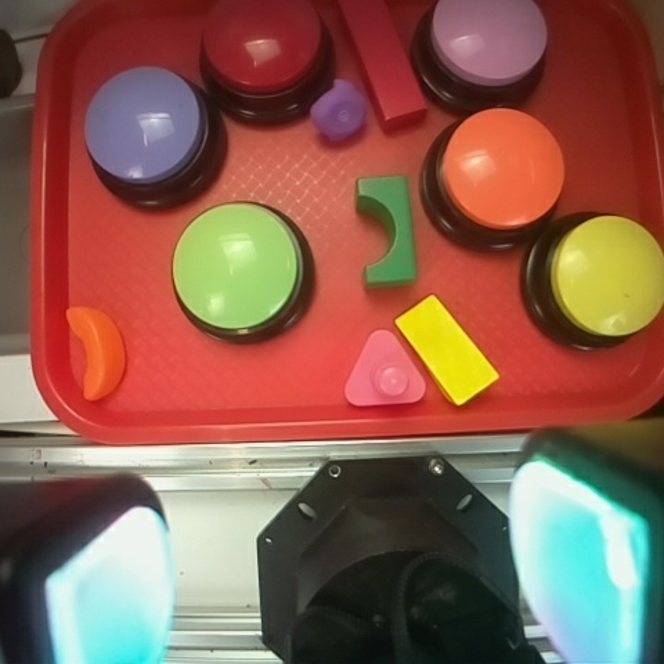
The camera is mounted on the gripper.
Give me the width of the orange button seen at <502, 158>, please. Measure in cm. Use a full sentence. A gripper closing on the orange button seen at <502, 158> needs an opening of about 7.1 cm.
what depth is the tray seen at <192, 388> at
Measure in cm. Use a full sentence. From the lens, the tray seen at <192, 388> is about 29.5 cm away.
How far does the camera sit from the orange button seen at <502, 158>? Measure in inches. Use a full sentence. The orange button seen at <502, 158> has a depth from the camera of 10.1 in.
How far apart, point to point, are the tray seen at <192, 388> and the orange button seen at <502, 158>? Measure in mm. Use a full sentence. Measured in 3D, the distance from the tray seen at <192, 388> to the orange button seen at <502, 158> is 236 mm.
